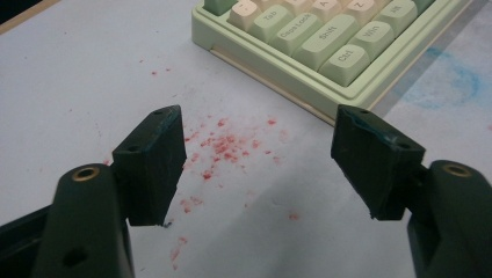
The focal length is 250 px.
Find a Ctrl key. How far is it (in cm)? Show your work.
Location: (349, 60)
Edges: (331, 79), (362, 49)
Span in the image = √((362 - 331)² + (79 - 49)²) = 43 px
True span ≈ 2.2 cm
Distance = focal length × true span / span in the image = 250 × 2.2 / 43 = 12.8 cm
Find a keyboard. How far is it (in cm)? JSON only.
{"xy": [328, 50], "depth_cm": 13.8}
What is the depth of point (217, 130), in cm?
15.9
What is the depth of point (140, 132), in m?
0.09
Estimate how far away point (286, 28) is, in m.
0.15
